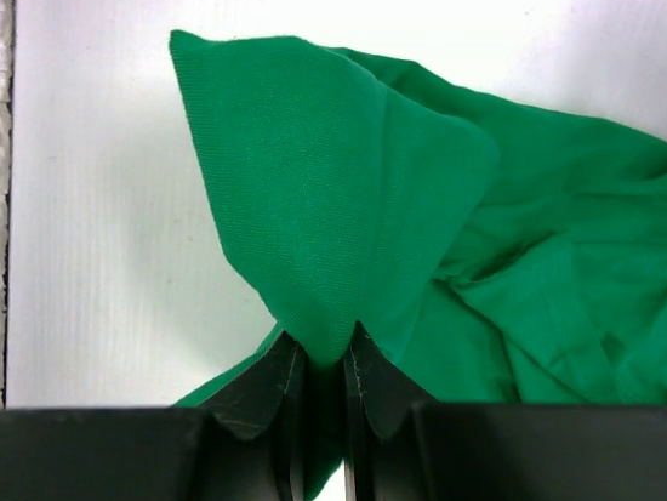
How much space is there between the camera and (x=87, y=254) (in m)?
0.241

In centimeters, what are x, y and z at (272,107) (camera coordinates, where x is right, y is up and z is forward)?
(-1.5, 3.5, 11.9)

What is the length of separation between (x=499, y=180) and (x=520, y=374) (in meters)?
0.111

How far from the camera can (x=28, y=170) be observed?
227mm

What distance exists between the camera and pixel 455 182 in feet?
0.715

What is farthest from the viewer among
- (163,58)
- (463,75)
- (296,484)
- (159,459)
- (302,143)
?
(463,75)

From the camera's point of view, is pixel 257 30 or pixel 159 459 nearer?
pixel 159 459

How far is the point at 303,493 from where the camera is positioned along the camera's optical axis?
11.9 centimetres

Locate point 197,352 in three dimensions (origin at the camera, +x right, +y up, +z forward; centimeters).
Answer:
(-7.6, -5.7, 26.2)

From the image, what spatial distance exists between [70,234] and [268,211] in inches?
6.58

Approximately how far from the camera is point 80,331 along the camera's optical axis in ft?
0.817

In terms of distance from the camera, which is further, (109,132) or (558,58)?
(558,58)

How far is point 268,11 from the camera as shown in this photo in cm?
23.0

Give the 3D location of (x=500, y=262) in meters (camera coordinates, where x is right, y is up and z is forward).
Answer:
(0.089, -0.007, 0.257)

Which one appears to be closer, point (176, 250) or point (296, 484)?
point (296, 484)

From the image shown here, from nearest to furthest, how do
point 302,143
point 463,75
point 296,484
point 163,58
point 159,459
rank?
point 159,459, point 296,484, point 302,143, point 163,58, point 463,75

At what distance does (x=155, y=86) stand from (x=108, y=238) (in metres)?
0.079

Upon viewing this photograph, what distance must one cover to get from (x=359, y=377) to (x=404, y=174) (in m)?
0.105

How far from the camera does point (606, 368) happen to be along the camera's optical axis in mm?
274

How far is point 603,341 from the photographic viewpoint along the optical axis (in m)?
0.277

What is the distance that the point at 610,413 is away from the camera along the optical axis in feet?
0.106

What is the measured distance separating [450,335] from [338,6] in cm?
18.0

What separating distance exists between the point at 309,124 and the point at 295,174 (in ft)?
0.043
